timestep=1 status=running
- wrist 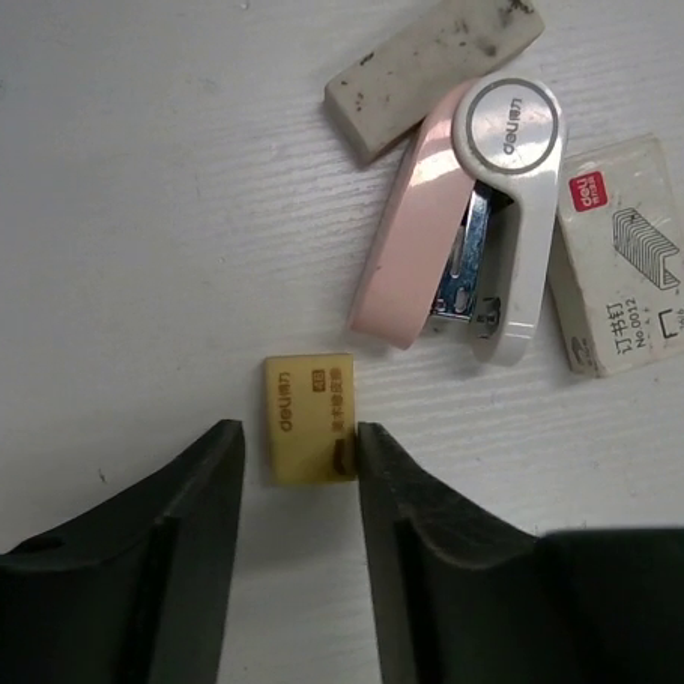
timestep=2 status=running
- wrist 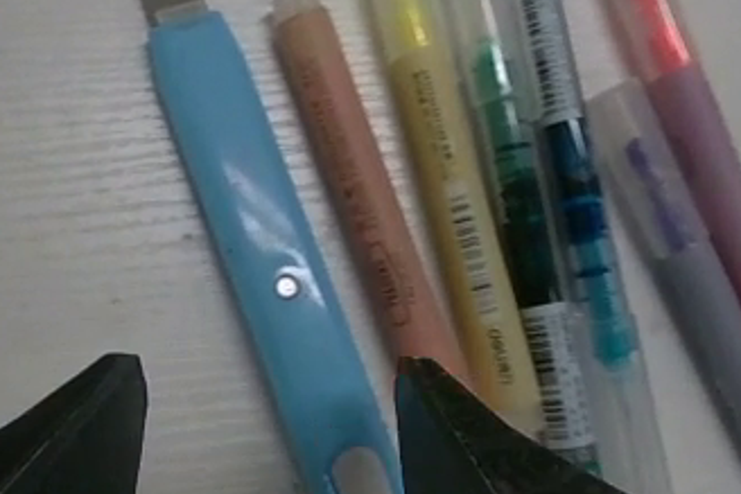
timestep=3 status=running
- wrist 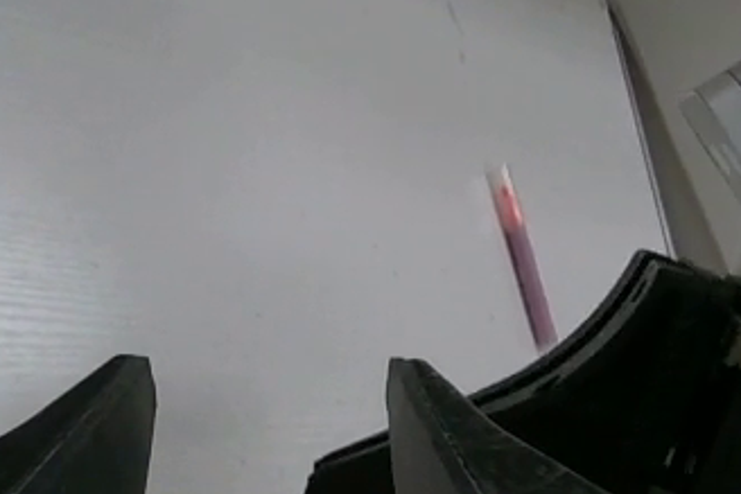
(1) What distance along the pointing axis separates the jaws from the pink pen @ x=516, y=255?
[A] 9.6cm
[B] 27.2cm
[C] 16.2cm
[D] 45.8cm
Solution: B
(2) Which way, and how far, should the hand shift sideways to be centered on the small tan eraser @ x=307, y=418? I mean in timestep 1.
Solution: Right by 0.2cm
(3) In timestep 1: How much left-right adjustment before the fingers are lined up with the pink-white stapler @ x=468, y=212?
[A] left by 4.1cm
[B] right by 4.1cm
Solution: B
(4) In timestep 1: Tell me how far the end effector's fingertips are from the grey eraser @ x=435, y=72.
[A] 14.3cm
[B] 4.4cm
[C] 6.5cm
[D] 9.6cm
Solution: D
